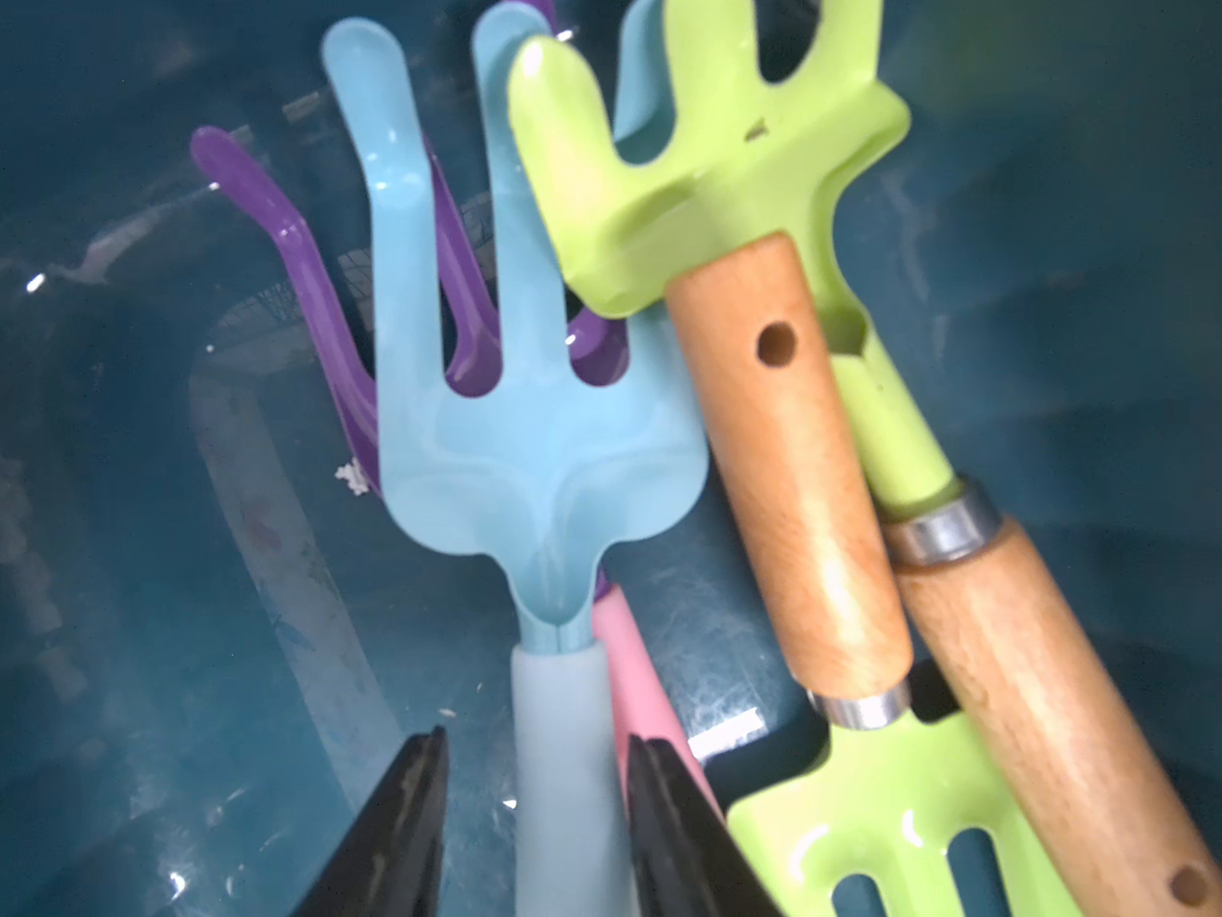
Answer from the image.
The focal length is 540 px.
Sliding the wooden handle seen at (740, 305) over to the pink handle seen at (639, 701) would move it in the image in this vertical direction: down.
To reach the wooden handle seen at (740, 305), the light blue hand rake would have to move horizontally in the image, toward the right.
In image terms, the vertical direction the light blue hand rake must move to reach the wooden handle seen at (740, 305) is up.
